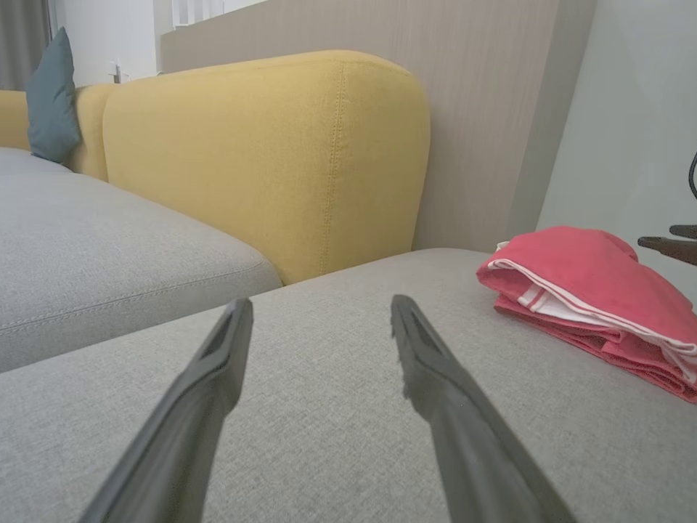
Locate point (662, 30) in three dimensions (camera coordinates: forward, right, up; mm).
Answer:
(701, 597, 441)

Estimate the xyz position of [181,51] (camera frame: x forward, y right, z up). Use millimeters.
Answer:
(1331, -641, 810)

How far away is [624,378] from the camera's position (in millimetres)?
279

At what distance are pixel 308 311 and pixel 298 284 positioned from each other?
0.10m

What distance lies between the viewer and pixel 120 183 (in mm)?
1137

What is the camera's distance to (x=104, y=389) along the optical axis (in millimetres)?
200

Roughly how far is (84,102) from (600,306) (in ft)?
5.55

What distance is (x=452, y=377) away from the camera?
75 mm

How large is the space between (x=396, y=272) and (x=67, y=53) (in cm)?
165.7

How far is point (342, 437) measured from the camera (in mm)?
182

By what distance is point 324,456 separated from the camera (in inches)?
6.66

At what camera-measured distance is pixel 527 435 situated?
0.20 meters

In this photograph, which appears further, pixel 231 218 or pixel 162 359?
pixel 231 218

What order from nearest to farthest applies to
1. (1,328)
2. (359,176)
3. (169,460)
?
(169,460)
(1,328)
(359,176)

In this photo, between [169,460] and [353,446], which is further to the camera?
[353,446]

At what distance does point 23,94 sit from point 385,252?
2.46 metres

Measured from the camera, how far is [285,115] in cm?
58.9
